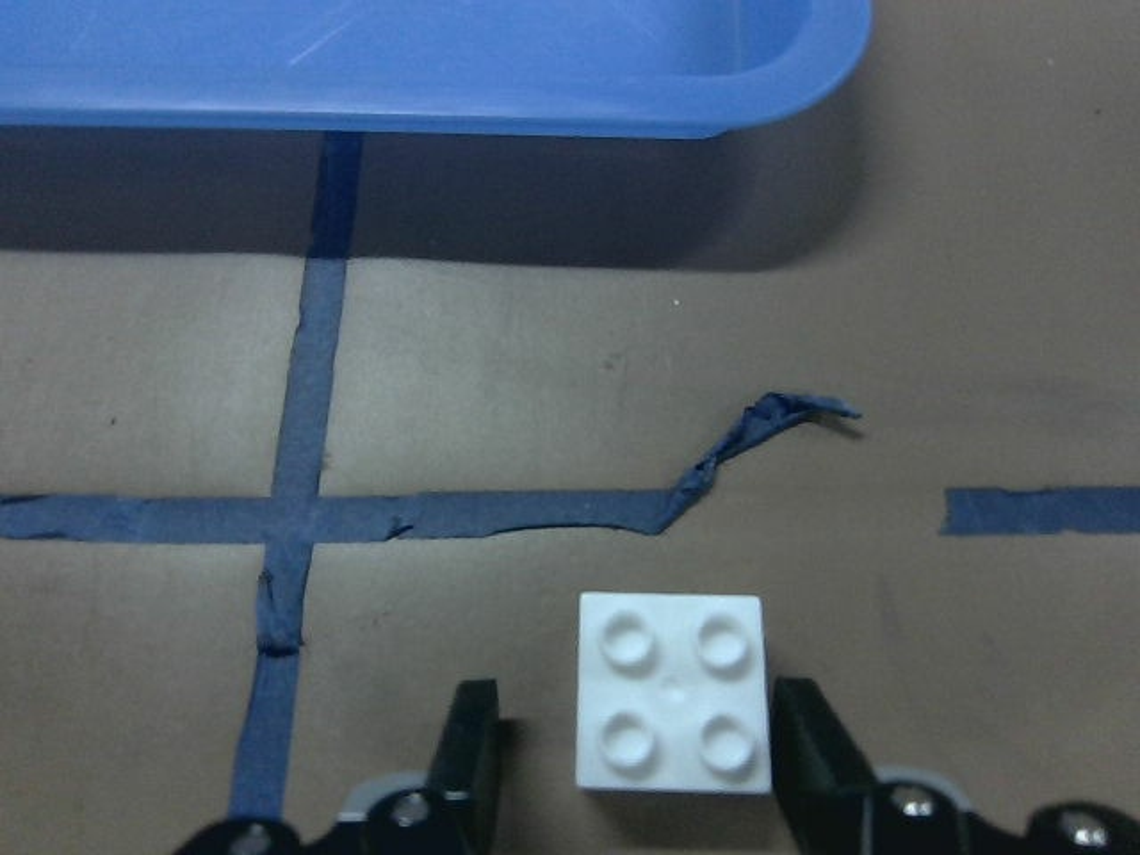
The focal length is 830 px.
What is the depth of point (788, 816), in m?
0.139
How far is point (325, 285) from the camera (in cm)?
19.6
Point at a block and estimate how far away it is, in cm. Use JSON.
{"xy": [670, 663], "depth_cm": 14.1}
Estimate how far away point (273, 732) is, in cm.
15.8
